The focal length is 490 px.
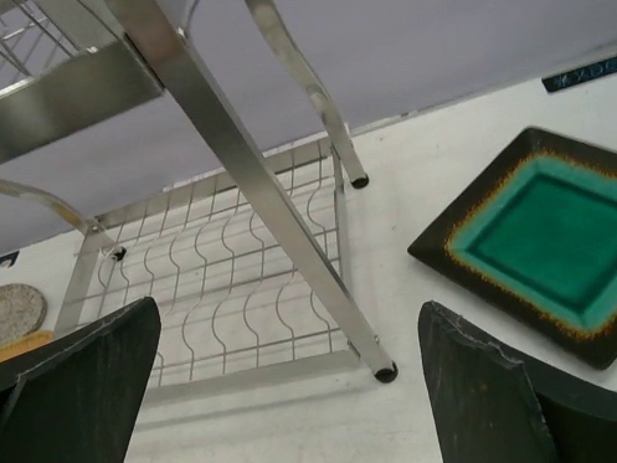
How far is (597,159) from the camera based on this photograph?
487 mm

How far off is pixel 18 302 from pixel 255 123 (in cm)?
46.4

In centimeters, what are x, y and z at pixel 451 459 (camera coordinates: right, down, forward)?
(3.5, 5.6, 11.5)

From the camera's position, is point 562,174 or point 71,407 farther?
point 562,174

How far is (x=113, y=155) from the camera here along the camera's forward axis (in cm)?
75.7

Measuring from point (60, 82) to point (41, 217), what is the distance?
0.713 metres

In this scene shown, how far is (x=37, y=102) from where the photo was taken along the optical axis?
21.8 cm

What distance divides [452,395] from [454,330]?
0.016 m

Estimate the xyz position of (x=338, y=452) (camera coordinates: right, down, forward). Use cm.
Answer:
(2.7, 20.0, 42.8)

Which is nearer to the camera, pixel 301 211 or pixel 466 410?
pixel 466 410

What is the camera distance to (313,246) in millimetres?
311

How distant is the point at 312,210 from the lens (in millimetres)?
629

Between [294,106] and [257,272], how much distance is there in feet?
0.825

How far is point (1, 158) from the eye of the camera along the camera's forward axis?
0.241 meters

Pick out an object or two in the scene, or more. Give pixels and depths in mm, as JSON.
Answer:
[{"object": "dark label", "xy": [587, 72], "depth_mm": 593}]

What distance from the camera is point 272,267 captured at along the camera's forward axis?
596mm

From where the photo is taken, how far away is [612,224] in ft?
1.473

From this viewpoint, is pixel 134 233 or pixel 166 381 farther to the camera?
pixel 134 233
